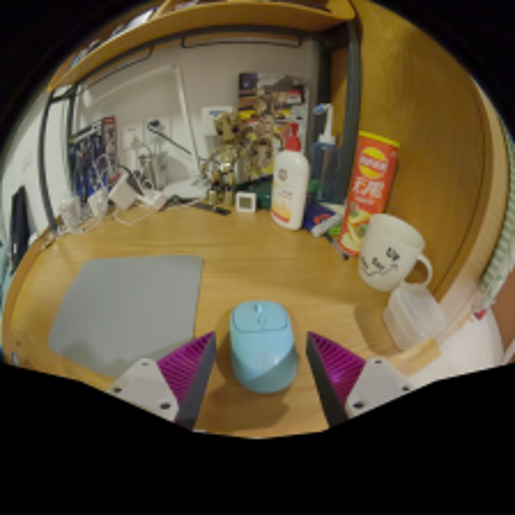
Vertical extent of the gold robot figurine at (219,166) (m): 0.208
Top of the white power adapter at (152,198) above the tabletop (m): 0.041
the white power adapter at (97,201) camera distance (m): 0.439
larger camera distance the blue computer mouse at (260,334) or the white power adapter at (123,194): white power adapter
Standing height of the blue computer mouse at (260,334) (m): 0.035
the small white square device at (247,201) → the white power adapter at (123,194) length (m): 0.349
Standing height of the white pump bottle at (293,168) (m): 0.165
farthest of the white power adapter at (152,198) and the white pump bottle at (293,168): white power adapter
